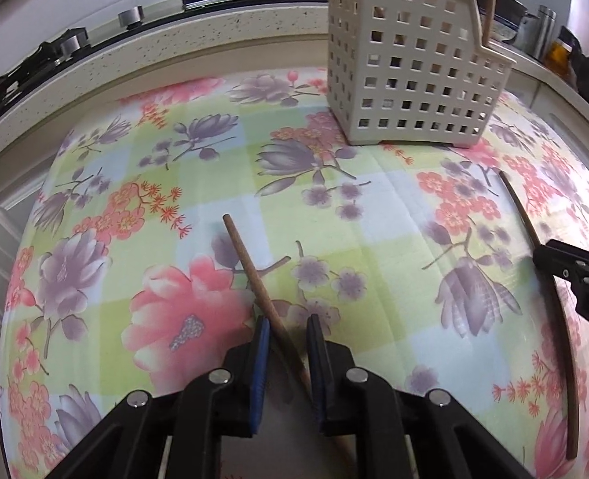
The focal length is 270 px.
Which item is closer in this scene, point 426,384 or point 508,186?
point 426,384

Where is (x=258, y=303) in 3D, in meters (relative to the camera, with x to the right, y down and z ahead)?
(-0.018, 0.033, 0.137)

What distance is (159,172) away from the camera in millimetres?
200

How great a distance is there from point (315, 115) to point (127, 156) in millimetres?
185

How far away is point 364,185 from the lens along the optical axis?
18.5 centimetres

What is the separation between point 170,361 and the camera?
118mm

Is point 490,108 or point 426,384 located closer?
point 426,384

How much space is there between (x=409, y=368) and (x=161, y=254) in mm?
156

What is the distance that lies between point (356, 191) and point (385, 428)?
153 mm

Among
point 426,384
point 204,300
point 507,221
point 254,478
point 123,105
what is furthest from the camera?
point 123,105

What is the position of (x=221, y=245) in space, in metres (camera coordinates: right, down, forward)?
(-0.043, 0.003, 0.158)

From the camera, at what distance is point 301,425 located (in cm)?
10.2

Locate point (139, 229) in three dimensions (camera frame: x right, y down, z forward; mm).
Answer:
(-107, -8, 167)

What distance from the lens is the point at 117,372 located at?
11.2cm

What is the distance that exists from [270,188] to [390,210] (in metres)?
0.082

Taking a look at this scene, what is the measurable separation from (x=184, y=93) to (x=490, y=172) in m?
0.351

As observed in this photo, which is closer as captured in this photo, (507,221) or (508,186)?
(507,221)

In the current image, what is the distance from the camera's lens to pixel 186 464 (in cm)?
4.0

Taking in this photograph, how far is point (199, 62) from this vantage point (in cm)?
26.7

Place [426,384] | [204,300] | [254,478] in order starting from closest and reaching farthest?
[254,478]
[426,384]
[204,300]

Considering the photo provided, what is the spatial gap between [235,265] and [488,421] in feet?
0.560

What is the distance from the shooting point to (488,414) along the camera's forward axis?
0.095 m

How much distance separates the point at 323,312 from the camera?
134 mm
